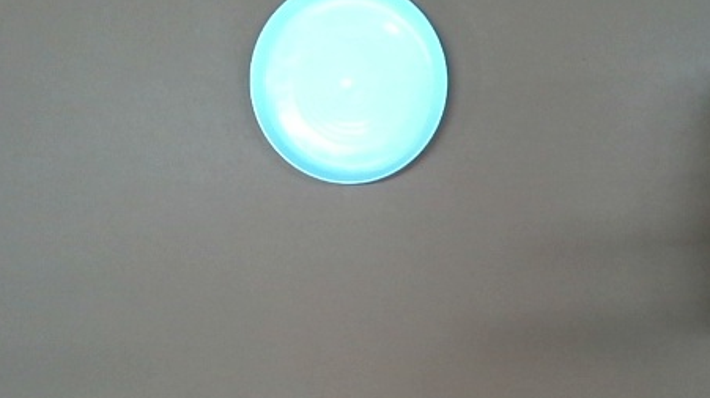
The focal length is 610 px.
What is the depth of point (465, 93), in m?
0.580
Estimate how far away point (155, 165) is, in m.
0.603
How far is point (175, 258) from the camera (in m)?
0.618
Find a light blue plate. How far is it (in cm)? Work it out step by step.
Pixel: (348, 77)
Edges: (251, 81), (447, 81)
Size in the image = 447 - 251 = 196 px
Actual size ≈ 18.4 cm
Depth = focal length · actual size / size in the image = 610 · 18.4 / 196 = 57.3 cm
